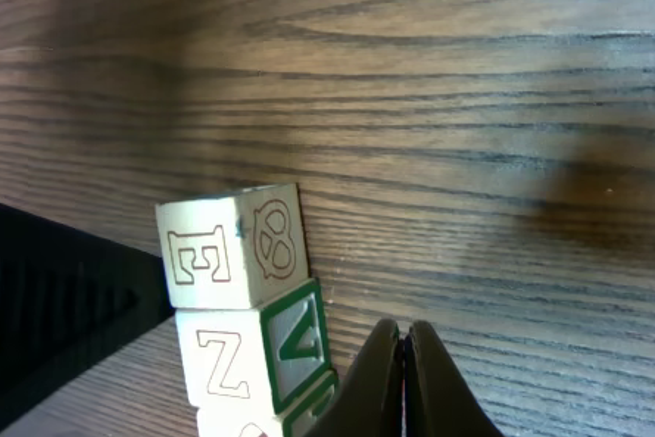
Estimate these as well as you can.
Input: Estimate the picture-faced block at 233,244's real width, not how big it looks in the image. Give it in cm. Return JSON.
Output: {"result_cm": 4}
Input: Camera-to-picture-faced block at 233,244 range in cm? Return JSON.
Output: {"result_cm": 12}
